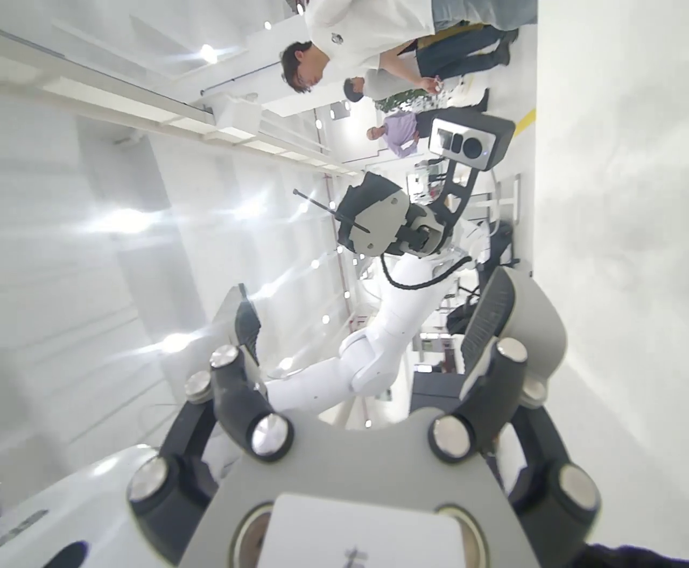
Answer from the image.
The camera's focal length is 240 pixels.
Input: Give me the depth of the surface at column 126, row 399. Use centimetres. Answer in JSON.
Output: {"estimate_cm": 362.3}
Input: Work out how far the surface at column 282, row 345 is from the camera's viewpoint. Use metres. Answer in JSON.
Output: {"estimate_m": 5.339}
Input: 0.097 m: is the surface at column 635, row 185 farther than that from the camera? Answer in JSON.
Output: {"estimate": true}
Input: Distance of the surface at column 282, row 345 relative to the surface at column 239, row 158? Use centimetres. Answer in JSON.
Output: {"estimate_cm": 407.7}
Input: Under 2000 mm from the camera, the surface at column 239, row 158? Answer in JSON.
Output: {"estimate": false}
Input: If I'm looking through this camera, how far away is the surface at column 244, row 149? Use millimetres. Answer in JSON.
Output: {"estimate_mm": 5026}
